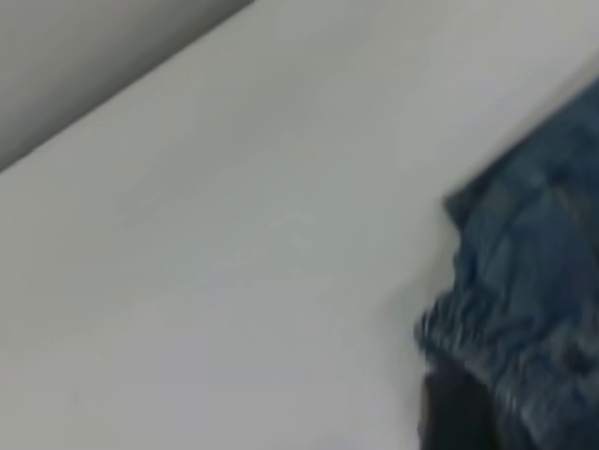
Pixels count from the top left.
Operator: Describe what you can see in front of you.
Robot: A plain, pale grey-white surface fills most of the view, with a darker grey area beyond its edge in the upper left. Rumpled dark blue cloth lies along the right side, with something darker near the bottom. The image is rather blurry.
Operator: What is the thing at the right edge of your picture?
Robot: It looks like a crumpled piece of dark blue cloth, possibly denim clothing.
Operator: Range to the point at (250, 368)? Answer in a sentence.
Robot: The depth is 50.7 centimetres.
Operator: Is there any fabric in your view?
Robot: Yes, there is some crumpled fabric in view.
